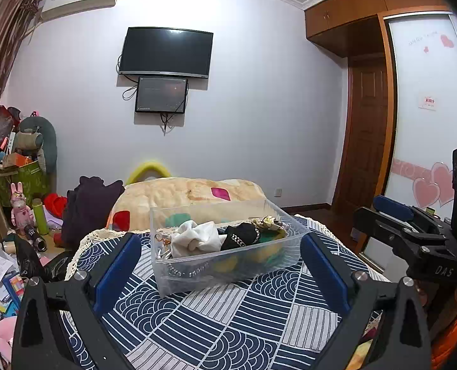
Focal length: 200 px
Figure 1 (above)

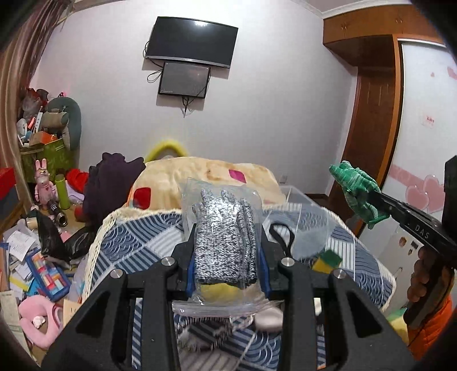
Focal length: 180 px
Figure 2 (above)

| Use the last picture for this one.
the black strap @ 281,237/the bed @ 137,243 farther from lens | The bed. |
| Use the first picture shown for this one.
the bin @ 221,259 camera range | 25.0 centimeters. |
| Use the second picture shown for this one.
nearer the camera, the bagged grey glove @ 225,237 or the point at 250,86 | The bagged grey glove @ 225,237. |
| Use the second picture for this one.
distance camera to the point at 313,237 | 25.2 centimeters. |
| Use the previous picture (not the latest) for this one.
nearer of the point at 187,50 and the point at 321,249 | The point at 321,249. |
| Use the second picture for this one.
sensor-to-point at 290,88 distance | 153.6 centimeters. |
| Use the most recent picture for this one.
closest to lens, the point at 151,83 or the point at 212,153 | The point at 151,83. |
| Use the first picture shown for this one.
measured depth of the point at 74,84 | 105.9 centimeters. |
